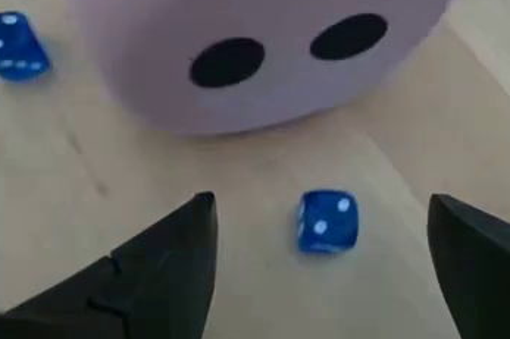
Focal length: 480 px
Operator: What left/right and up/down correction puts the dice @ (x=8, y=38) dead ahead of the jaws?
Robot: 3.4 inches to the left / 1.4 inches up
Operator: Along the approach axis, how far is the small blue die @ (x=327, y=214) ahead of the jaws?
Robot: 0.4 inches
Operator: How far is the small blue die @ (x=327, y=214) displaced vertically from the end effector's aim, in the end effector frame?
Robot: 0.2 inches down
